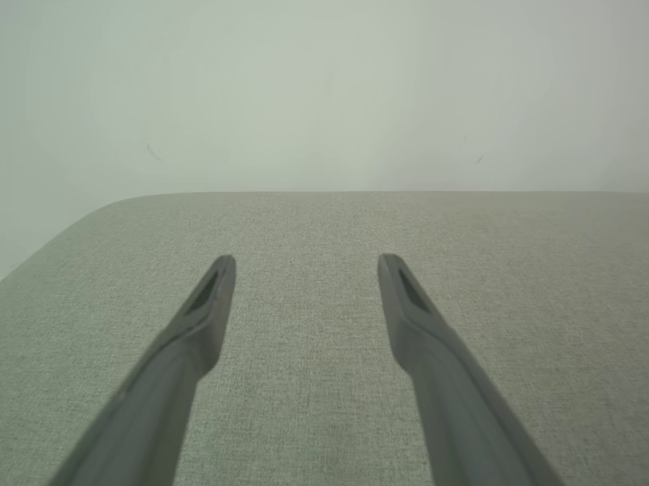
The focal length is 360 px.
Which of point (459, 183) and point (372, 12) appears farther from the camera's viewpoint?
point (459, 183)

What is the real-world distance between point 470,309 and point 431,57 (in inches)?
18.28

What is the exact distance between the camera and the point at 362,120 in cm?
61.5

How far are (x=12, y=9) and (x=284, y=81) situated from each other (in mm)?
441

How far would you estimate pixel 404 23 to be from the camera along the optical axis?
554 millimetres

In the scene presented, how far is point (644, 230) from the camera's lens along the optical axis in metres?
0.382

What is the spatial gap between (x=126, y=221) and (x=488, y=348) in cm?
41.4

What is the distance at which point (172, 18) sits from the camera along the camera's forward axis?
1.756 feet

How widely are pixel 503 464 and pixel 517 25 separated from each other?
682 mm

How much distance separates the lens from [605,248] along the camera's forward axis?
1.133 feet

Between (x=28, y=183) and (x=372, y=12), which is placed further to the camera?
(x=28, y=183)

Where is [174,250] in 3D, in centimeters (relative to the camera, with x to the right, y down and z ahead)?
(-15.1, 0.7, 34.7)

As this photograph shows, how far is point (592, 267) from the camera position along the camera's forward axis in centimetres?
31.9

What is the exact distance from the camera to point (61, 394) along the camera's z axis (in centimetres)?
21.0

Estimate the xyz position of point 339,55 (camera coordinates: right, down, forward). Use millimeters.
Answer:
(24, -297, 570)

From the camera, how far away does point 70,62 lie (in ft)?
1.809

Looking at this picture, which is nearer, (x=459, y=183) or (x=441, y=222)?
(x=441, y=222)

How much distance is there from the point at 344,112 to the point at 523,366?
493mm

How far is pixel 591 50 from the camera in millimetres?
577

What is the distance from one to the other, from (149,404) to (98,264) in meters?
0.334

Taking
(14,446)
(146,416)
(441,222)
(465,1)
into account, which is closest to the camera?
(146,416)

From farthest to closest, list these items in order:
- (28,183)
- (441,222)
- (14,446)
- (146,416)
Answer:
(28,183), (441,222), (14,446), (146,416)

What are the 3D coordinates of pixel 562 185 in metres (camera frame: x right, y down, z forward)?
(0.439, -0.105, 0.676)
